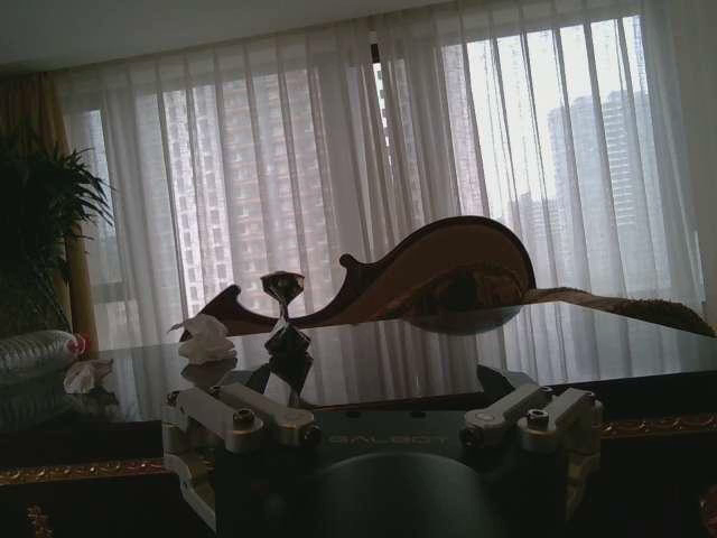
### What's the range from the camera to pixel (272, 91) (meters)? Answer in a sentence.
Seen from the camera, pixel (272, 91) lies at a depth of 2.63 m.

### Camera distance of pixel (164, 334) (meters)? Answer in a sentence.
Seen from the camera, pixel (164, 334) lies at a depth of 2.65 m.

### Does pixel (646, 201) lie beyond 5 m of the camera? (yes/no)
no

### camera to pixel (136, 75) distance pls
In meters, please. Answer in a sentence.
The camera sees pixel (136, 75) at a depth of 2.70 m.

### What is the distance between pixel (236, 92) and pixel (164, 334), measured point to point (meters)? Answer in a sentence.
Taking depth into account, pixel (236, 92) and pixel (164, 334) are 1.54 m apart.

### For this image, determine the depth of pixel (379, 219). In meters, please. Answer in a sentence.
The scene depth at pixel (379, 219) is 2.60 m.

